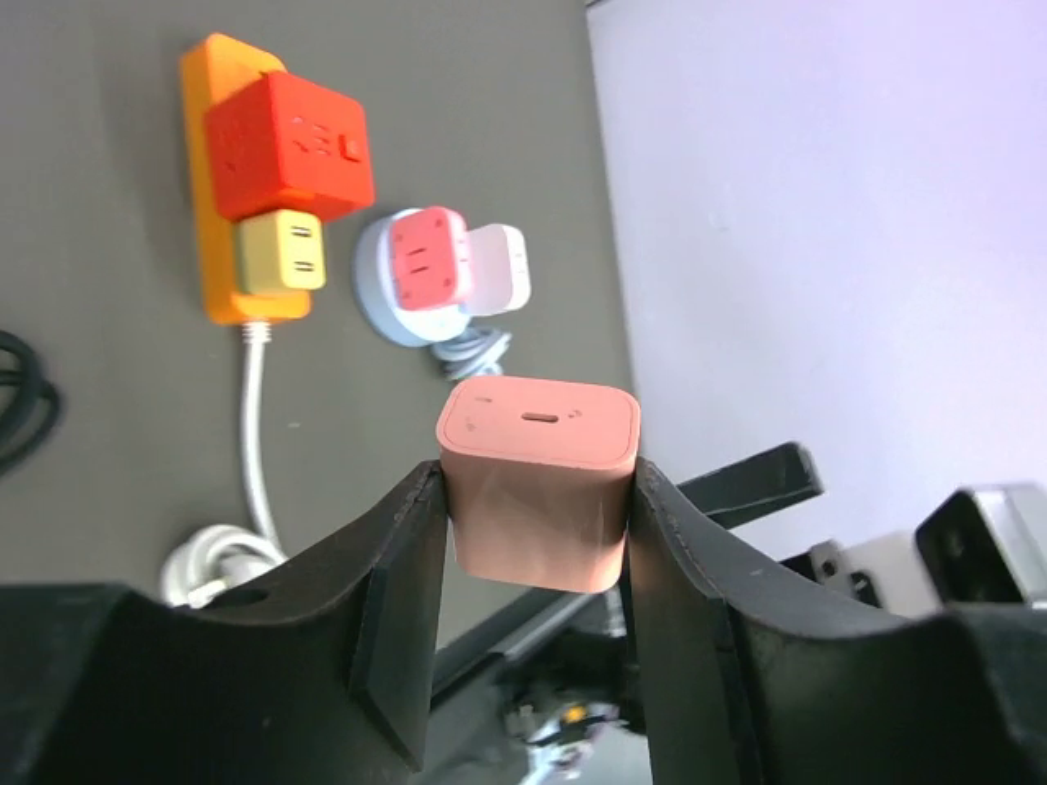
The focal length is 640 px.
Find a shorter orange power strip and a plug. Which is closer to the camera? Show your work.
Shorter orange power strip: at (223, 64), depth ≈ 34.8 cm
Plug: at (431, 237), depth ≈ 42.4 cm
Comparison: 34.8 < 42.4
Answer: shorter orange power strip
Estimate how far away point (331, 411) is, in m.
0.43
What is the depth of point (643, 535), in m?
0.12
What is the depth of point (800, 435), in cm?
76.4
